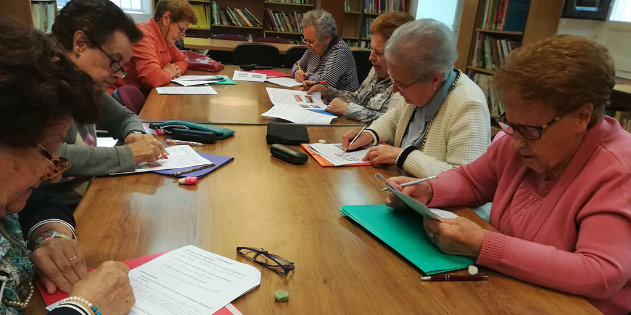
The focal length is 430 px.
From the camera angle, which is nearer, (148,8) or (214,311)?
(214,311)

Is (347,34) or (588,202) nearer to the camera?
(588,202)

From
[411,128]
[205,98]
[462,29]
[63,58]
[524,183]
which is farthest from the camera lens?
[462,29]

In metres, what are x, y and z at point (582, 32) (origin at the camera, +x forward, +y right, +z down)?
(3.79, 2.35, -1.10)

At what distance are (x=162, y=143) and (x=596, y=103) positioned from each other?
1.53m

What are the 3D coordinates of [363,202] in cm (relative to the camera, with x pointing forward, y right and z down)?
(137, 15, 14)

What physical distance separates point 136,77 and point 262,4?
3720 mm

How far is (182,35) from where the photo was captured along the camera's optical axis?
343 cm

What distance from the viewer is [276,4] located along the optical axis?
21.2ft

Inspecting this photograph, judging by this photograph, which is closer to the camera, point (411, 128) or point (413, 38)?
point (413, 38)

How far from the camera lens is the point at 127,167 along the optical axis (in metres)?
1.47

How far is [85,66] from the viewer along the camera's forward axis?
5.42 ft

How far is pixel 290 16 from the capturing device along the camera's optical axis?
648 centimetres

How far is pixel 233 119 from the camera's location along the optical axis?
7.39 feet

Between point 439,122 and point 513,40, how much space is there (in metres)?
3.25

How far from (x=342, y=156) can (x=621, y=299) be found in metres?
1.04

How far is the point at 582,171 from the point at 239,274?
2.82ft

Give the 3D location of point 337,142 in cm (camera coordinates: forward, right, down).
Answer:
(202, 10, -7)

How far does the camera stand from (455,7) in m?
5.82

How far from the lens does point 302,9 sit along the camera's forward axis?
6578 mm

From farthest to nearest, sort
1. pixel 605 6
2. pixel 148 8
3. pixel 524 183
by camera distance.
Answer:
pixel 148 8 → pixel 605 6 → pixel 524 183

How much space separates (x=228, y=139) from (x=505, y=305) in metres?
1.35

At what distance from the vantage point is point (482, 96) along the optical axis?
1.71m
